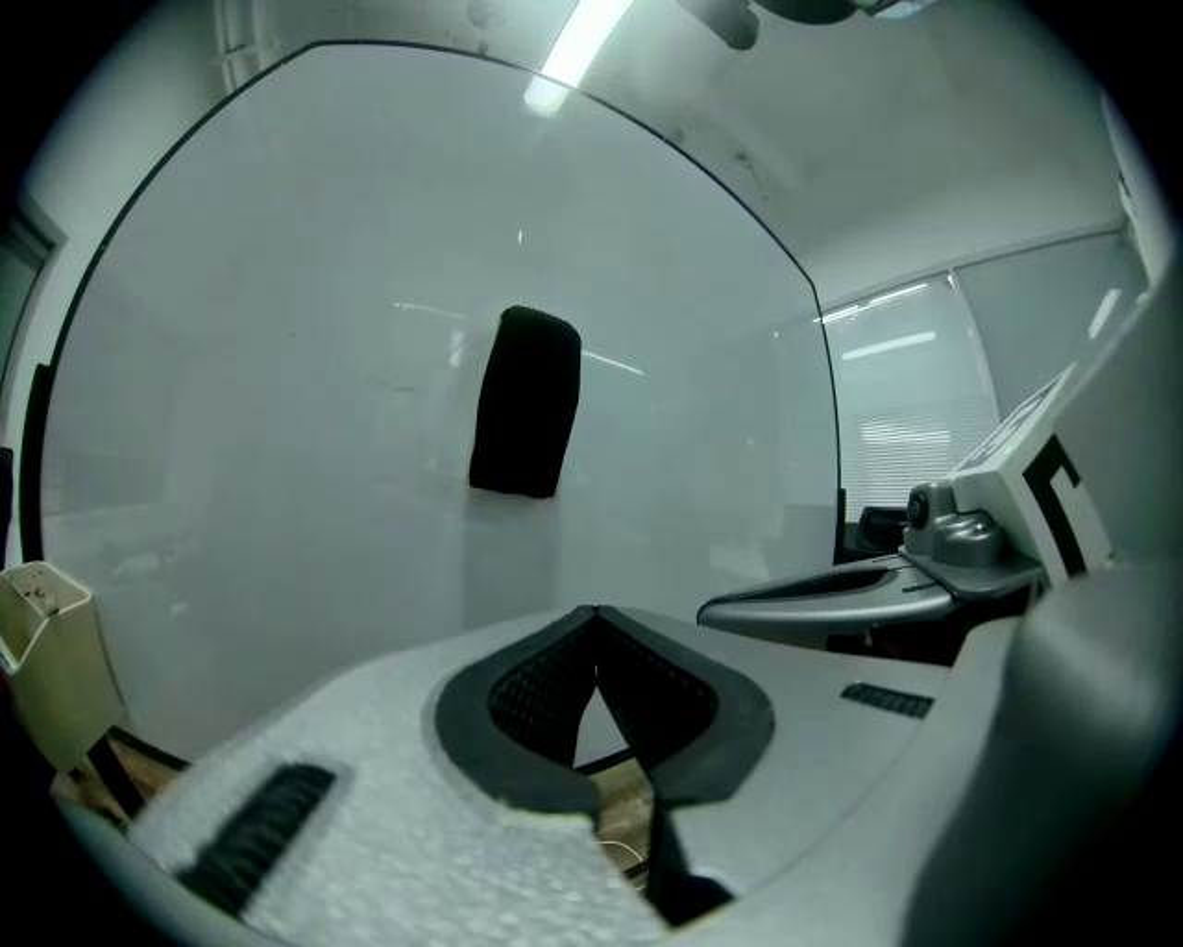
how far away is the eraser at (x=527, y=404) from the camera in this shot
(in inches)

~6.7 in

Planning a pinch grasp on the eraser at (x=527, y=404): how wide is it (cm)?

~6.3 cm

